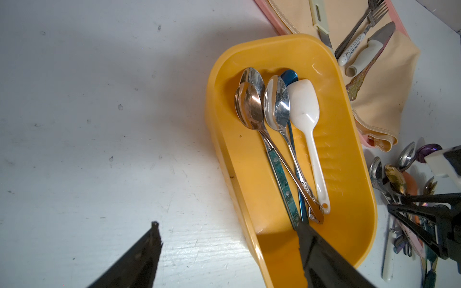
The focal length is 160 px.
Viewed through the wrist-mounted camera, the spoon @ column 248, row 105 is displaced vertically from the gripper's boresight by 38 mm up.
In the left-right direction, the spoon @ column 248, row 105 is displaced from the claw by 23 mm to the right.
